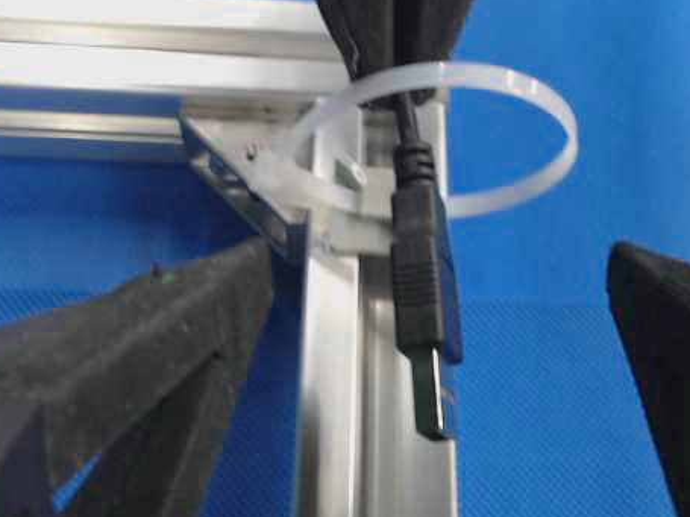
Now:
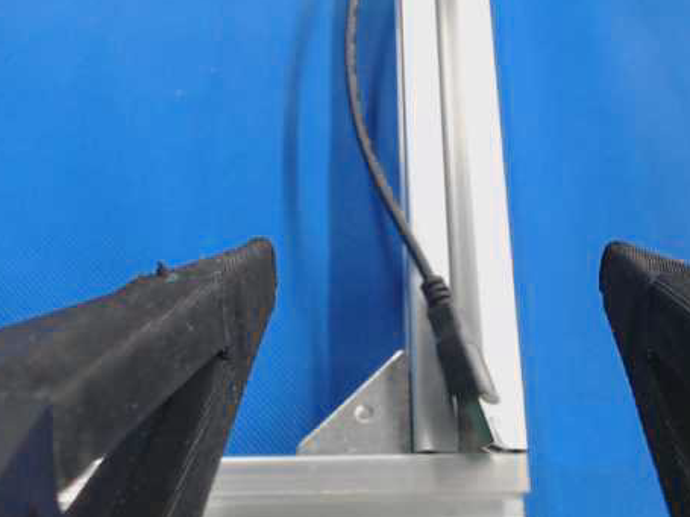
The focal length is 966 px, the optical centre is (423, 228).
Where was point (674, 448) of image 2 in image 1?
on the gripper
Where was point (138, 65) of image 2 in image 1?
out of view
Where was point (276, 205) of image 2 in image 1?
out of view
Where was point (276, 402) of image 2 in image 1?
out of view
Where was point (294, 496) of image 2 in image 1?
out of view
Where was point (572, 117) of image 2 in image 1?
out of view
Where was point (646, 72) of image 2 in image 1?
out of view
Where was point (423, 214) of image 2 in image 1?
out of view
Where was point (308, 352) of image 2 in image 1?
out of view
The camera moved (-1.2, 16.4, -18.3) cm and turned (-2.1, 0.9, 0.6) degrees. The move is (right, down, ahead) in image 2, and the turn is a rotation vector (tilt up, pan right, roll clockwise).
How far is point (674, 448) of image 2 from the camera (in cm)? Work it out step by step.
In image 1: it moves with the camera, so can't triangulate
Depth ≈ 12.9 cm
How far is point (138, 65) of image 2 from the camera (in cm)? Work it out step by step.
In image 1: out of view, so can't triangulate
Depth ≈ 33.2 cm
